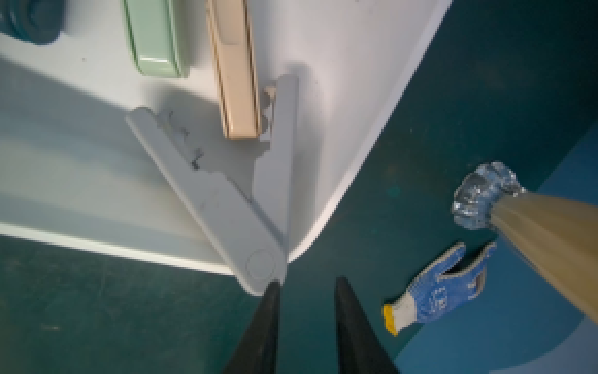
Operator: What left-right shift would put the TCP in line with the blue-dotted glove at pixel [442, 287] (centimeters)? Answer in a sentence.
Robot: Compared with the fingertips, the blue-dotted glove at pixel [442, 287] sits off to the side by 22.5 cm right.
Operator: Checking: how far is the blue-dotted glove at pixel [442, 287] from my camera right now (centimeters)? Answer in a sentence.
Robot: The distance between the lens and the blue-dotted glove at pixel [442, 287] is 33.3 cm.
